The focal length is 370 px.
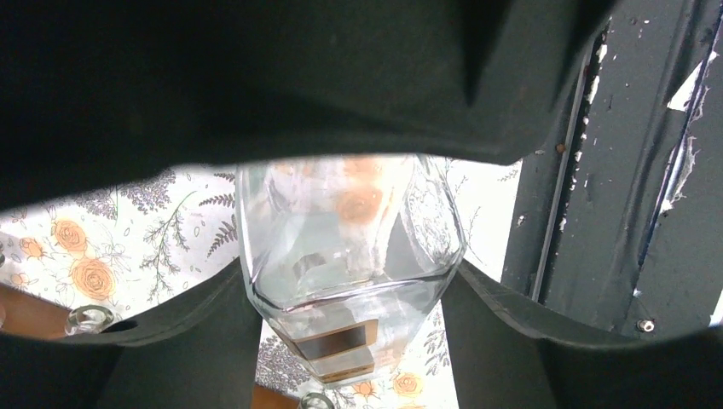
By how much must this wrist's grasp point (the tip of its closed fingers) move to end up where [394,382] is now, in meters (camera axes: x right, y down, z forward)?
(0.029, 0.133, 0.168)

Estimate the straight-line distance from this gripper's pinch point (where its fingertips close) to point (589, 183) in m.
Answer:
0.193

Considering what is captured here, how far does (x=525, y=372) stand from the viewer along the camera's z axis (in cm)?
6.8

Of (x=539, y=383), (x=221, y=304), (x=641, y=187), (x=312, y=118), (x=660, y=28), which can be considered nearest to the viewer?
(x=312, y=118)

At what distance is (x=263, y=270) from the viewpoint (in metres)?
0.105

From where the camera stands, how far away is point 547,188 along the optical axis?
0.258m

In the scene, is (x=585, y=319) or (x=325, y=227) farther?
(x=585, y=319)

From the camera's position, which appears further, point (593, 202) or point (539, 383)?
point (593, 202)

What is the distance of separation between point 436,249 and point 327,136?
2.64 inches

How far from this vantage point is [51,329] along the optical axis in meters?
0.305

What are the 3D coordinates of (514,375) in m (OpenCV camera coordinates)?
(0.030, 0.033, 0.072)

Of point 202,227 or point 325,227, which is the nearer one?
point 325,227

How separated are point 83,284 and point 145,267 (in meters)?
0.063

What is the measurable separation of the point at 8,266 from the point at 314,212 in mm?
369

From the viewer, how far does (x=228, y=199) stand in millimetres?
277

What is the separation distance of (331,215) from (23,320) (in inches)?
14.00

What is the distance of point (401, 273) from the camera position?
99mm

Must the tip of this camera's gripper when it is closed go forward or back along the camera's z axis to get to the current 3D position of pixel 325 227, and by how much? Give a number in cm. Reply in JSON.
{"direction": "back", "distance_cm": 5.6}

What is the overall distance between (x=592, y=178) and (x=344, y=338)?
221mm

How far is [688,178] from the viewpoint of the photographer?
0.242 m

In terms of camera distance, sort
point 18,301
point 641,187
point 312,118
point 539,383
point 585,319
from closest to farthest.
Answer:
point 312,118 < point 539,383 < point 641,187 < point 585,319 < point 18,301

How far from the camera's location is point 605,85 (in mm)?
232

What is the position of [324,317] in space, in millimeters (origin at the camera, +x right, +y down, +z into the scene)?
(-11, 32, 106)

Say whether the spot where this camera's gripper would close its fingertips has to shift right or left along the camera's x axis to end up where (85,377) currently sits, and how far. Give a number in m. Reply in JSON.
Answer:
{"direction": "left", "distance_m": 0.036}

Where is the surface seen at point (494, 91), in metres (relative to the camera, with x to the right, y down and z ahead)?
(0.020, -0.018, 0.055)

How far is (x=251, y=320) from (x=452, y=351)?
2.58 inches

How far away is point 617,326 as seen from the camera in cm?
28.2
